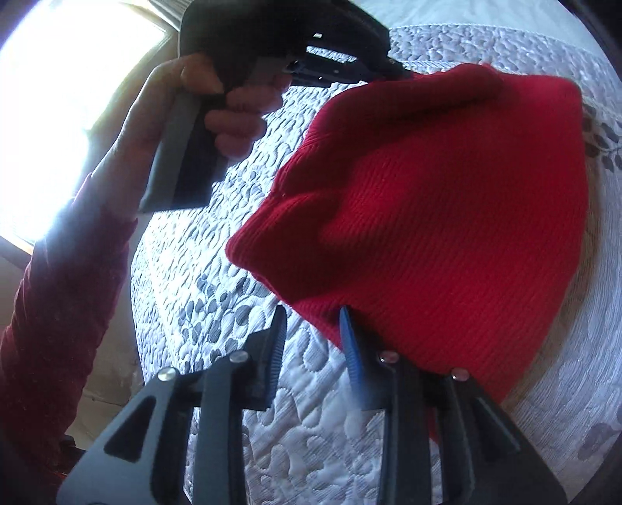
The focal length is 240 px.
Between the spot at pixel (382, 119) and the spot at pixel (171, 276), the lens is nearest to the spot at pixel (382, 119).
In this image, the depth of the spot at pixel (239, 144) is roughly 12.1 centimetres.
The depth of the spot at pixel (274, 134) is 32.3 centimetres.
